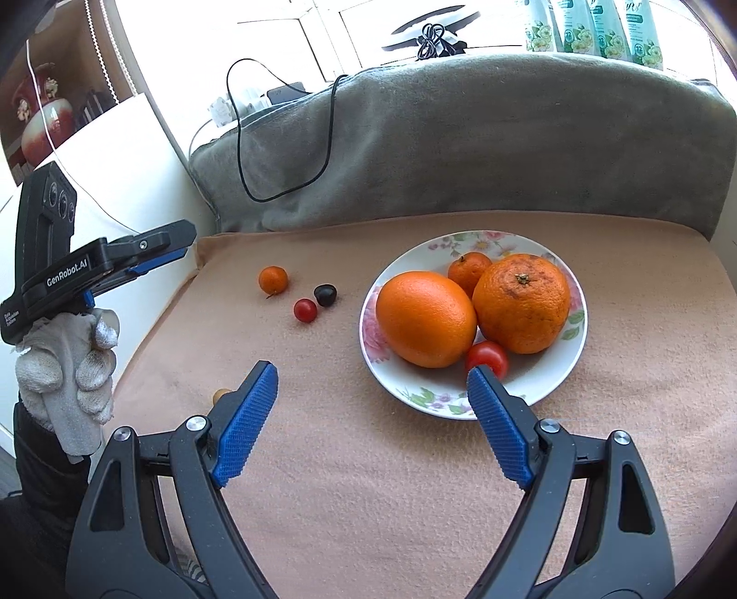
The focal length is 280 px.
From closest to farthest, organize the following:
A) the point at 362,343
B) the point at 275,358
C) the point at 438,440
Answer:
the point at 438,440 < the point at 362,343 < the point at 275,358

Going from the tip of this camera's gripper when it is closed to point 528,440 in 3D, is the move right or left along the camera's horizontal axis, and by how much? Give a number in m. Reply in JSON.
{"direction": "right", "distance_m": 0.043}

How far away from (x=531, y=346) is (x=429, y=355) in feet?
0.224

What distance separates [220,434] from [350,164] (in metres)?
0.302

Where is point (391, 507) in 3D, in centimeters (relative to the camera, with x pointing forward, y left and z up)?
(14.4, -1.3, -13.9)

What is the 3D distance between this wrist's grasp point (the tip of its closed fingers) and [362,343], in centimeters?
8.5

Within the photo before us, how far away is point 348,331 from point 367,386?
0.065 metres

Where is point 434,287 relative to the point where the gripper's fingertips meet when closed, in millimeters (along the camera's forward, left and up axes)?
(56, -41, 38)

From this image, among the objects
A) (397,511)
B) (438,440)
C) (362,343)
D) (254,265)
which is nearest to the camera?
(397,511)

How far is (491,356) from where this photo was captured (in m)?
0.165

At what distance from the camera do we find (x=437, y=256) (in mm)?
268

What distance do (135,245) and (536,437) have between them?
0.707 ft

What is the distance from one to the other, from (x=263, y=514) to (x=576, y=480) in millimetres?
221

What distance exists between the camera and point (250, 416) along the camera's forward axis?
0.082 m

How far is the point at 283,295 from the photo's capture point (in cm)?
34.4

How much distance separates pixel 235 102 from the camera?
313 millimetres

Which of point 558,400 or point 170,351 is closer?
point 558,400

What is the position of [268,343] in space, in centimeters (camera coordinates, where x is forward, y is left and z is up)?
(29.3, 11.1, -5.8)

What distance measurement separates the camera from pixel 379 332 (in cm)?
22.8

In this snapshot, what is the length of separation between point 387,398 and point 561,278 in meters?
0.154

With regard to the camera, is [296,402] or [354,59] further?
[354,59]

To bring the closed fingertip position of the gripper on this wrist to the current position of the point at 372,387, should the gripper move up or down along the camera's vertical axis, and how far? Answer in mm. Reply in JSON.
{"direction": "down", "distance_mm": 41}

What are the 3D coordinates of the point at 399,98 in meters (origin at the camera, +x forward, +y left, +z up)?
(0.229, -0.028, 0.187)

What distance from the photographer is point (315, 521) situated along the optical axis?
0.147 metres

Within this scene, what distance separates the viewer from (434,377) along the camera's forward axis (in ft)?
0.627

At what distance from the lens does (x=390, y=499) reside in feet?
0.484

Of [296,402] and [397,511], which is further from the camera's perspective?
[296,402]
